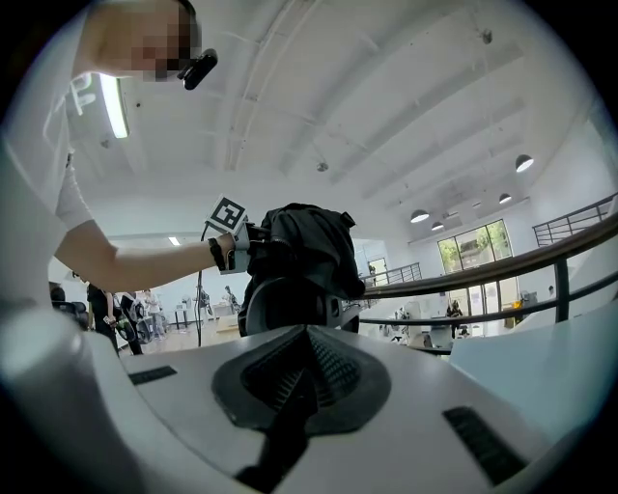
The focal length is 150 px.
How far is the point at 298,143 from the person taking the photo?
2.336 m

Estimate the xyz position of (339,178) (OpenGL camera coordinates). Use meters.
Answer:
(0.781, 1.847, -3.542)

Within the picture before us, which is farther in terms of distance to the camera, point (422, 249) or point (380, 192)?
point (422, 249)

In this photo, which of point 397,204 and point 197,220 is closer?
point 197,220

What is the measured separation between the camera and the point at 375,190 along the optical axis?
414.1 cm

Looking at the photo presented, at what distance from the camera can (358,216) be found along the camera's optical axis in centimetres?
426.0

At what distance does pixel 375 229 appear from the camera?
4.672 m

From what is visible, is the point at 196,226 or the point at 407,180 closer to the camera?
the point at 196,226

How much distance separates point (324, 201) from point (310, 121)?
6.347 ft

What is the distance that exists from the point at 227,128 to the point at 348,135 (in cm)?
215.2

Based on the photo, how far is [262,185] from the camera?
268.7 centimetres

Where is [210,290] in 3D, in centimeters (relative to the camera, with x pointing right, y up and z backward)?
(-413.1, -172.9, -534.2)

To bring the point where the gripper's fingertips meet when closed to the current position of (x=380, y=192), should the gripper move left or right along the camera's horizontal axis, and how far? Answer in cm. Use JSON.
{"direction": "right", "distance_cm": 225.2}

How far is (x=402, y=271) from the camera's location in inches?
201.17

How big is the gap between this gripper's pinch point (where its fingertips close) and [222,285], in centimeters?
677.5

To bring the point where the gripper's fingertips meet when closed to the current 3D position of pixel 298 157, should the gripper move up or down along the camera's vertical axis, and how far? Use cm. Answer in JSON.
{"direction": "up", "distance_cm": 180.9}

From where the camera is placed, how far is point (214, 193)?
7.025 ft

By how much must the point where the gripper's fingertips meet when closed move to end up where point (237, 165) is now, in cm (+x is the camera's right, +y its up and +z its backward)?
(-128.7, 156.5, -213.8)

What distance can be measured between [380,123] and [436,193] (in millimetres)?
3925

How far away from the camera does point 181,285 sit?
5.076 m

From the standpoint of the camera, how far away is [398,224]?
602.3 centimetres

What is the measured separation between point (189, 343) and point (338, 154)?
6.146m

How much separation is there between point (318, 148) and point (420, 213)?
286.7cm

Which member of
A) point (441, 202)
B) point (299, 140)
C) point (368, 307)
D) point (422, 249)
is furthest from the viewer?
point (422, 249)

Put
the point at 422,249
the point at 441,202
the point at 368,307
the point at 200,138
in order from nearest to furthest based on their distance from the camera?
1. the point at 200,138
2. the point at 368,307
3. the point at 441,202
4. the point at 422,249

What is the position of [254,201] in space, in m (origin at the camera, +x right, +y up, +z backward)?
(-1.022, 0.906, -2.546)

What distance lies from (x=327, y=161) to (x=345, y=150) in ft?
1.534
